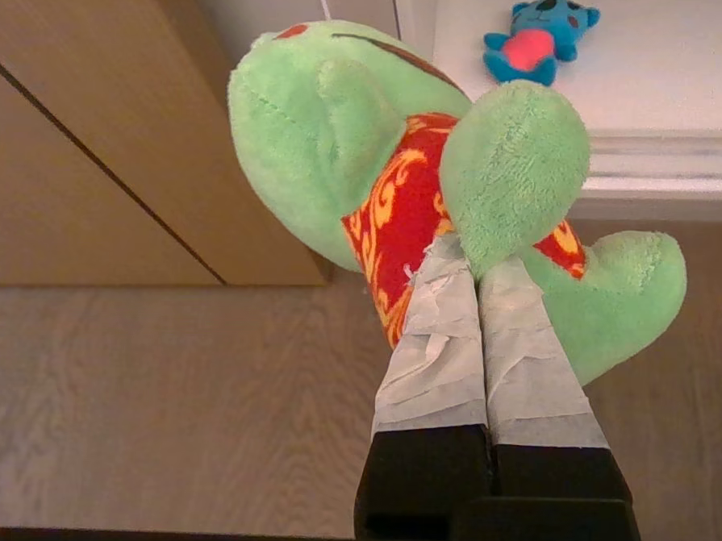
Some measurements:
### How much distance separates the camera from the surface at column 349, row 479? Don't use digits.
Seventy centimetres.

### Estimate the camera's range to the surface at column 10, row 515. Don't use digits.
Seventy-six centimetres.

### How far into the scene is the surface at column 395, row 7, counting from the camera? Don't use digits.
Sixty-one centimetres.

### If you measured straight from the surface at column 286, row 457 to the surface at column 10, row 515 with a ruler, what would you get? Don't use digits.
Thirty-nine centimetres.

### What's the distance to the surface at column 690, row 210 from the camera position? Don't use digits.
Seventy-four centimetres.

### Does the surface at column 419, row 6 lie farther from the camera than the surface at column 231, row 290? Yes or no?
No.

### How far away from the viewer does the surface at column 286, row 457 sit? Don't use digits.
Seventy-three centimetres.

